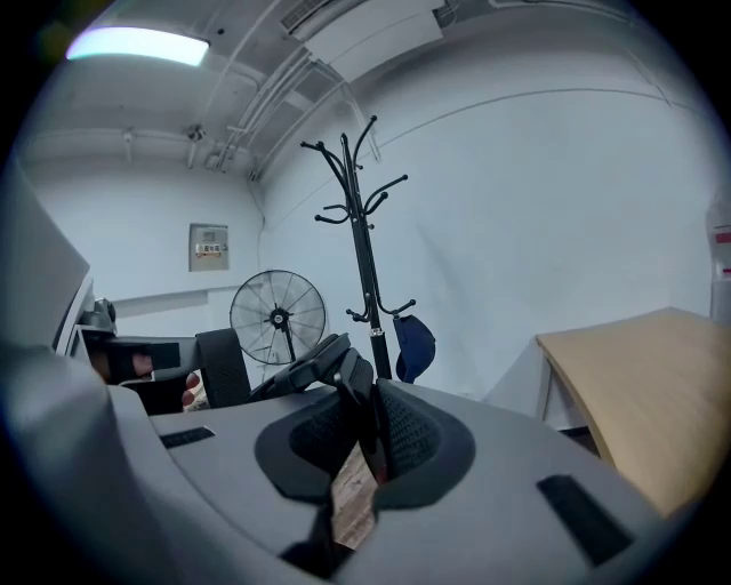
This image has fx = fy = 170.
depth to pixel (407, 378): 53.2 centimeters
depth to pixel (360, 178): 124.1 centimeters
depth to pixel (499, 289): 79.8 centimeters
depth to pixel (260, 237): 217.6 centimeters
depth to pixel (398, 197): 107.8 centimeters
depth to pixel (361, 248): 56.2 centimeters
